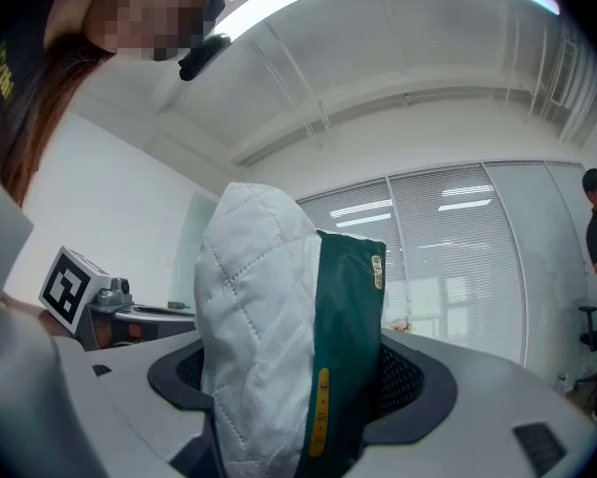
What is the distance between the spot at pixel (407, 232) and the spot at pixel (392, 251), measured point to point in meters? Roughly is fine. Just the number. 0.2
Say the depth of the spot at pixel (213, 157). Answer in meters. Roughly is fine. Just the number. 2.0
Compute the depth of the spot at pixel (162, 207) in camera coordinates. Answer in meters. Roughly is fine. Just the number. 1.3
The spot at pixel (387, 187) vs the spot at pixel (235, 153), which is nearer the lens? spot at pixel (387, 187)
